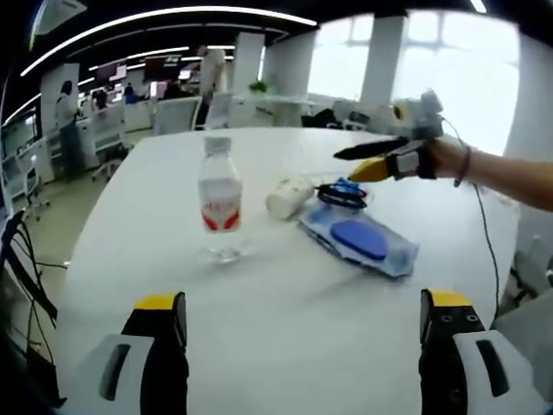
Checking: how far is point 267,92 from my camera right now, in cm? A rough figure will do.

333cm.

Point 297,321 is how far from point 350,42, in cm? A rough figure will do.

Roughly 417cm in a straight line.

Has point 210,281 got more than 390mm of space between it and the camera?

No.

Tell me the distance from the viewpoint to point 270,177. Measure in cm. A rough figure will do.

That's 54cm.

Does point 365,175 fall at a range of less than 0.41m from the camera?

Yes.

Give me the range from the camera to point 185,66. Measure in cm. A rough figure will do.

442cm, roughly.

